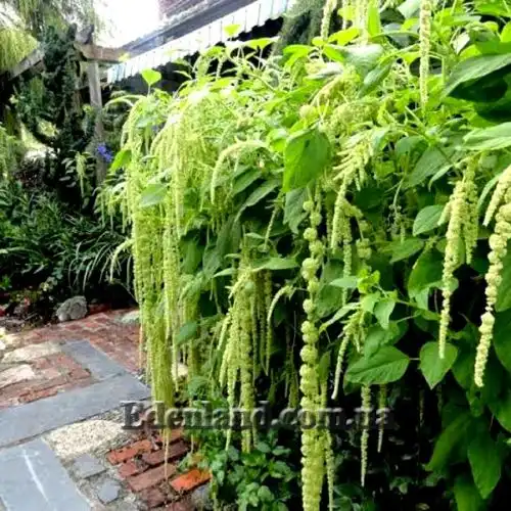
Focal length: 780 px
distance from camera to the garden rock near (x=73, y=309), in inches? 195.3 inches
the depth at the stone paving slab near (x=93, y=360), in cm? 414.2 centimeters
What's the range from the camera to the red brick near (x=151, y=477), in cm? 311.8 centimeters
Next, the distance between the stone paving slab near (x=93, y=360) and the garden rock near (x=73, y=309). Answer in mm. 898 millimeters
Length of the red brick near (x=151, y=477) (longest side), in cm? 19.4 centimeters
